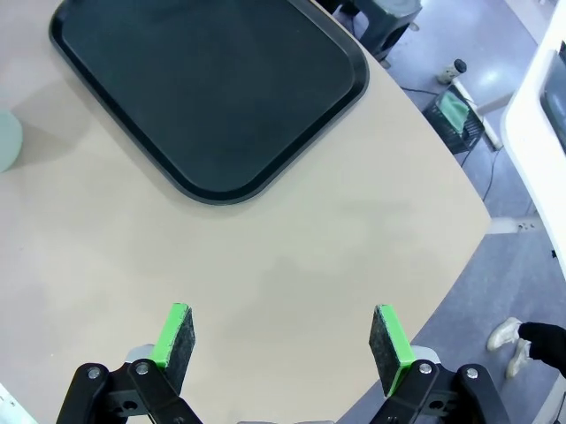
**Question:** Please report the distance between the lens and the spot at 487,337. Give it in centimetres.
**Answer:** ~140.3 cm.

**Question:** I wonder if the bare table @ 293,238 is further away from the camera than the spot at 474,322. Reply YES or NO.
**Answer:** NO.

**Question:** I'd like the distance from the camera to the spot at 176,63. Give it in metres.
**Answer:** ~0.296 m.

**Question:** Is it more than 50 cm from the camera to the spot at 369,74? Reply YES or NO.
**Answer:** NO.

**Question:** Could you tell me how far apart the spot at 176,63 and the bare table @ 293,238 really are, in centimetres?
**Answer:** ~22.2 cm.

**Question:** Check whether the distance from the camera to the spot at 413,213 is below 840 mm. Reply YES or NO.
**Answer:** YES.

